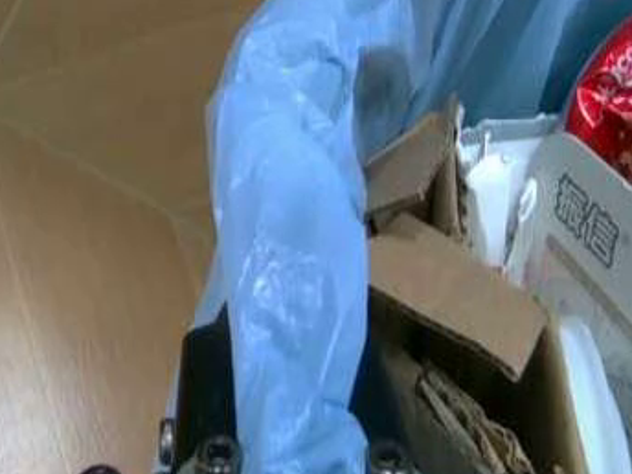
- foreground pick, the spot at (157, 243) vs the blue bag @ (280, 291): blue bag @ (280, 291)
